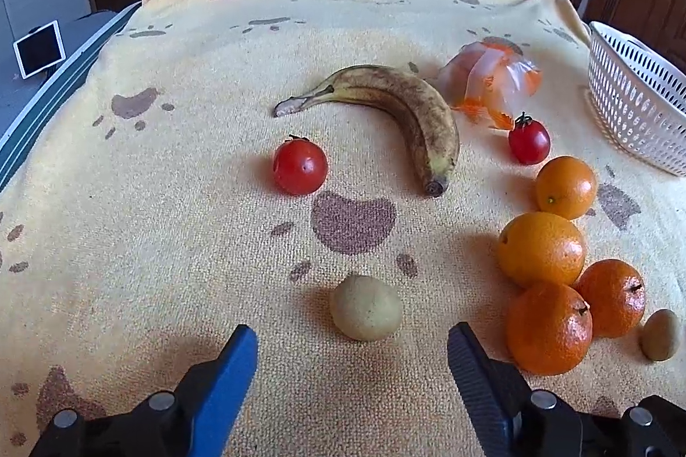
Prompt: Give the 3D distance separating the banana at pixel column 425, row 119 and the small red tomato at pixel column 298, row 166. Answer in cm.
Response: 7.8 centimeters or so.

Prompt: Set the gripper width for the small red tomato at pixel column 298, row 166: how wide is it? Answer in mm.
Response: 28 millimeters

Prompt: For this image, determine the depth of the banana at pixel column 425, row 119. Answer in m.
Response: Approximately 0.192 meters.

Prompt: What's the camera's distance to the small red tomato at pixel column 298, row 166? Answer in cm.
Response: The small red tomato at pixel column 298, row 166 sits about 16.9 centimeters away.

